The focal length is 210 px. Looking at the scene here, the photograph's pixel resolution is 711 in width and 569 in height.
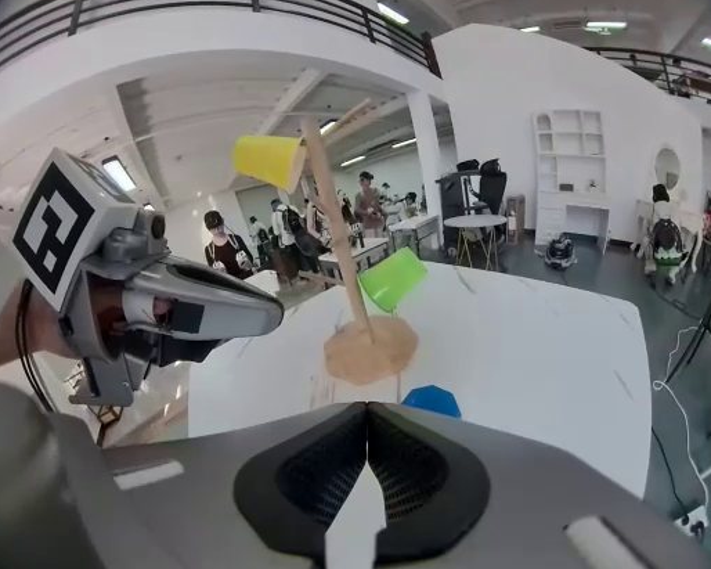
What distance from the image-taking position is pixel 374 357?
0.305 metres

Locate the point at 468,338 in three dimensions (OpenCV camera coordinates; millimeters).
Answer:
(182, 86, 303)

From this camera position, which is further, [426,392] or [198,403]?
[198,403]

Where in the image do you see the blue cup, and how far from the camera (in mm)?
(432, 400), 149 mm

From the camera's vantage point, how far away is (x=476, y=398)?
8.19 inches

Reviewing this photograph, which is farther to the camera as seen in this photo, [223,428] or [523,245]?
[523,245]

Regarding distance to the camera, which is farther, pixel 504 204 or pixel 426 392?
pixel 504 204

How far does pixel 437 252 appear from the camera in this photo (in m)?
2.968

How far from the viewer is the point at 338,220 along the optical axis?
25.8 cm

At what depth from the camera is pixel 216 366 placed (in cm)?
39.8

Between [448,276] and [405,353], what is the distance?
0.995ft

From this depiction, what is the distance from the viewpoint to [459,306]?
0.385 metres

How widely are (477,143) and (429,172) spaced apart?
1.107 m

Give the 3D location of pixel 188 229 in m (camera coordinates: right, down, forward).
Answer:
(-4.169, -1.423, 4.449)

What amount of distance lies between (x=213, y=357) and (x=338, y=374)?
1.119ft

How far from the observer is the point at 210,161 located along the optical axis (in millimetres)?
3348

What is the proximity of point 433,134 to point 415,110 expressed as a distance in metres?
0.444

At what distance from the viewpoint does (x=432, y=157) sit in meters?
2.621
